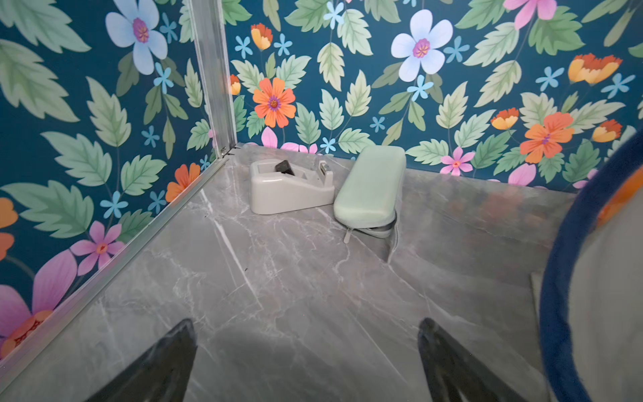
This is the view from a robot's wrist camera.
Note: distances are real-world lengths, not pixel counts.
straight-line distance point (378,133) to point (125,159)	40.3 cm.
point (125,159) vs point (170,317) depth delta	8.8 cm.
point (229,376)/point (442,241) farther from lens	Point (442,241).
